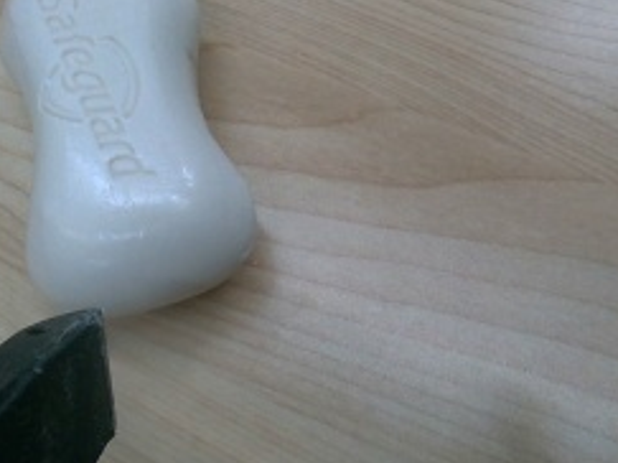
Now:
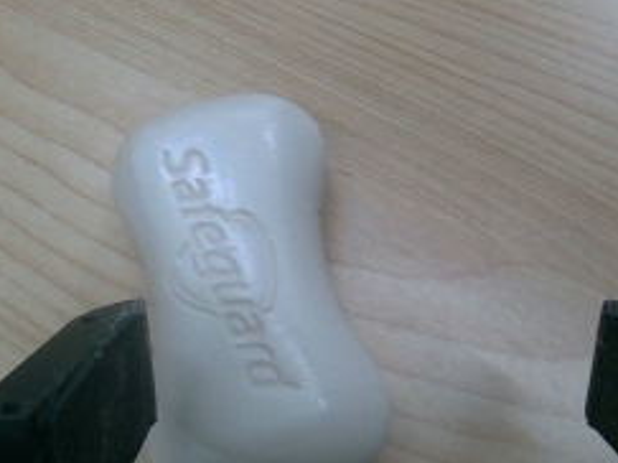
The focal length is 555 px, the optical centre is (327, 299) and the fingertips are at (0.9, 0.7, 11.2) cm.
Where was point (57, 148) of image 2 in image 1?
out of view
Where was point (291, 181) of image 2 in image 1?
[155, 17]
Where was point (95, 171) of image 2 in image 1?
out of view
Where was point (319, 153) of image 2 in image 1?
[189, 7]
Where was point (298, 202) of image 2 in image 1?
[162, 35]
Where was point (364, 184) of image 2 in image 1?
[246, 52]
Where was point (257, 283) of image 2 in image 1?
[119, 95]
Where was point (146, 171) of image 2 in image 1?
[21, 10]
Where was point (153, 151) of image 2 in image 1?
out of view
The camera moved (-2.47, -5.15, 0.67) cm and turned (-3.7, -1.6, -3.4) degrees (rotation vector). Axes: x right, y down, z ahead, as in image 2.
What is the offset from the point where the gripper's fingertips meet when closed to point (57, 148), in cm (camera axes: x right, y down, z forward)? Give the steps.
Match in image 1: out of view, so can't triangulate
Depth ~ 15.6 cm
Right of the camera = (x - centre x) * depth / focal length = (57 - 327) * 15.6 / 555 = -7.6 cm
Down from the camera = (y - centre y) * depth / focal length = (148 - 299) * 15.6 / 555 = -4.2 cm
From the fingertips = (right, down, depth) - fingertips = (-7.6, -4.2, 15.6) - (0.9, 0.7, 11.2) = (-8.5, -4.9, 4.4) cm
Would the fingertips close on that exact spot? no
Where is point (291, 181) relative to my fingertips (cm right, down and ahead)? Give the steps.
Match in image 1: (155, 17)
Lens distortion: small
Corrected for the turn = (155, 17) rotated by (3.7, 1.6, 3.4) degrees = (184, -37)
Disparity in y = -37 - 181 = -218 px
Pixels from centre = -37 - 299 = -336 px
Depth = (focal length * move down - pixels from centre * move ahead) / disparity = (555 * (-5.15) - (-336) * 0.67) / (-218) = (-2858.25 - (-225.12)) / (-218) = -2633.13 / (-218) = 12.1 cm
Right of the camera = (x - centre x) * depth / focal length = (291 - 327) * 12.1 / 555 = -0.8 cm
Down from the camera = (y - centre y) * depth / focal length = (181 - 299) * 12.1 / 555 = -2.6 cm
From the fingertips = (right, down, depth) - fingertips = (-0.8, -2.6, 12.1) - (0.9, 0.7, 11.2) = (-1.7, -3.3, 0.9) cm
Would the fingertips close on that exact spot? no
